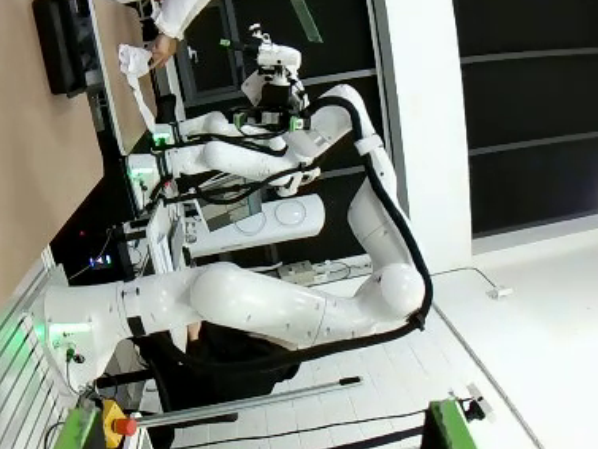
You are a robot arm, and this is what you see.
What's the z-distance of the point at column 394, row 246 from the camera? Give it in m. Just the number.

1.08

The point at column 373, row 414 — depth? Give it in m. Just the number.

3.62

Tell me if the point at column 454, row 248 is nearer to the camera than 3 m.

No

